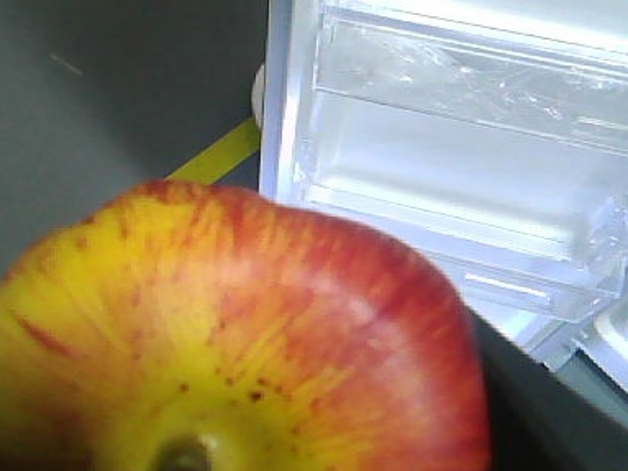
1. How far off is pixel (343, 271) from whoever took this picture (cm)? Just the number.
9
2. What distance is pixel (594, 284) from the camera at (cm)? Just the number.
73
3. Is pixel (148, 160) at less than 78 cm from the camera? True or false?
false
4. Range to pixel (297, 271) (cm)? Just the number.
9
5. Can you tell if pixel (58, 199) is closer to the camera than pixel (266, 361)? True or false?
false
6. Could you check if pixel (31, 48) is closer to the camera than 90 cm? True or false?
false
